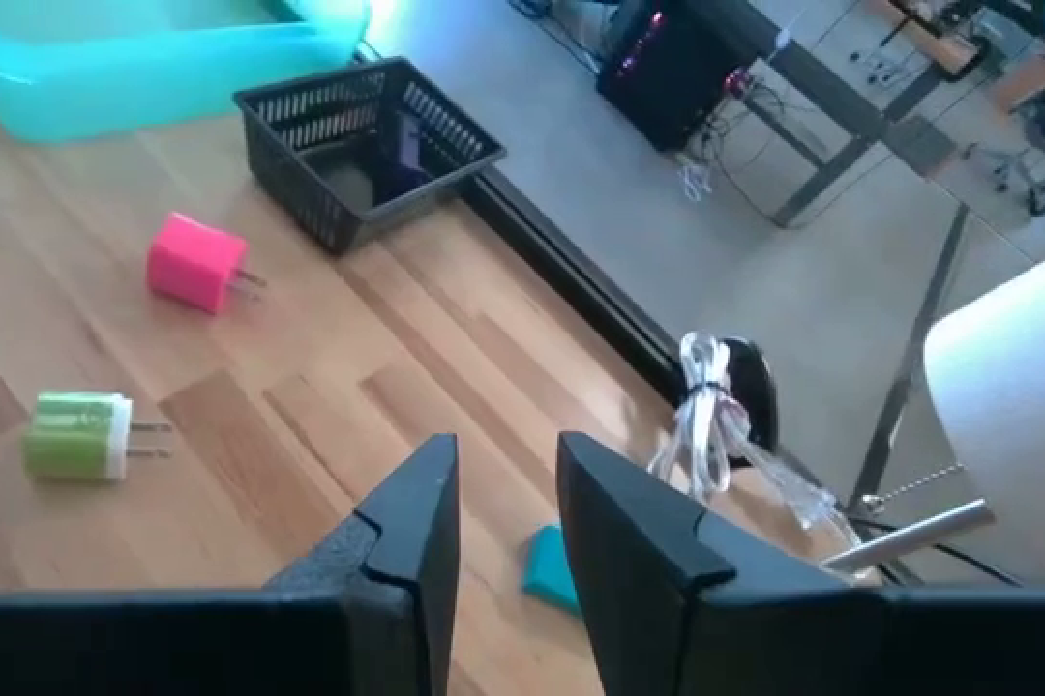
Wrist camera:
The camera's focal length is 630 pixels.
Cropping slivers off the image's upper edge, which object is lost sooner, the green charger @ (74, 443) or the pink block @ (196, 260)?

the pink block

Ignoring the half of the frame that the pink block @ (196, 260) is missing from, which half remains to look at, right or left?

left

